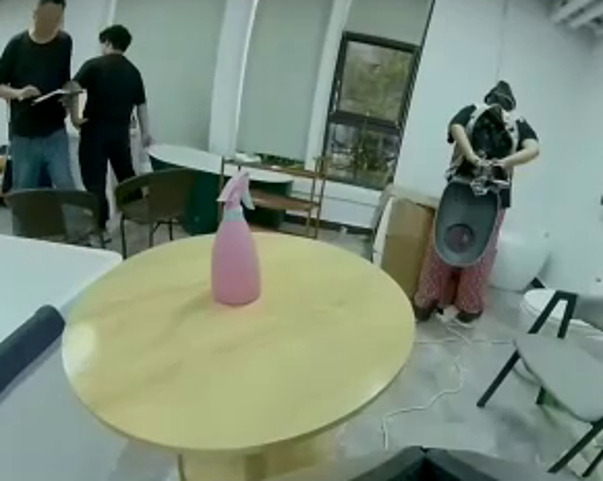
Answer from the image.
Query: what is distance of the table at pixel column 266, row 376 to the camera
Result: 360 millimeters
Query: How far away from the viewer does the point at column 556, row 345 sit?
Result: 799 millimeters
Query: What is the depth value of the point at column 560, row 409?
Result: 952 millimeters
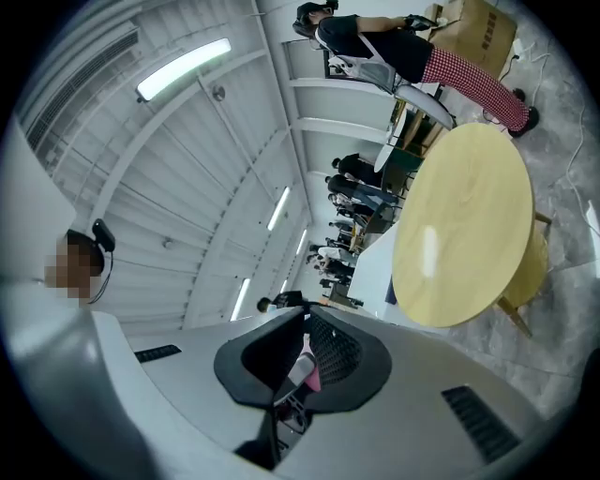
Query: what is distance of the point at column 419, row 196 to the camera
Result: 431 millimeters
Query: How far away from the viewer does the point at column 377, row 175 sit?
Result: 2290 millimeters
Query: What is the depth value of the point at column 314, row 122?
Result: 2393 millimeters
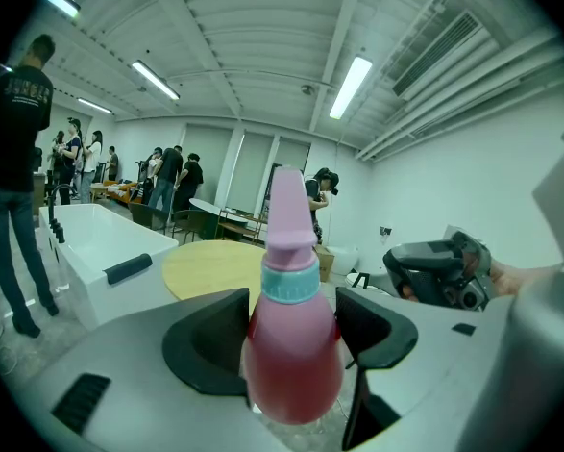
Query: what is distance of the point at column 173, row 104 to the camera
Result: 2192 millimeters
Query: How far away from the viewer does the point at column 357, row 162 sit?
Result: 2722 millimeters
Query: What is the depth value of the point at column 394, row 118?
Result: 1432 millimeters
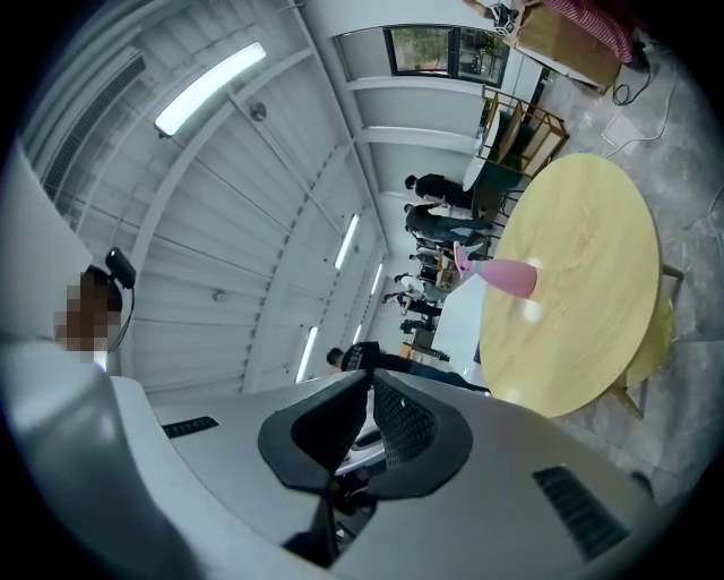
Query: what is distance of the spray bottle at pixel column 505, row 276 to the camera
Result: 308 millimeters
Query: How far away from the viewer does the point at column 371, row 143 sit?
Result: 2516 millimeters
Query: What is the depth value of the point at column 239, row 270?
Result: 1567 millimeters
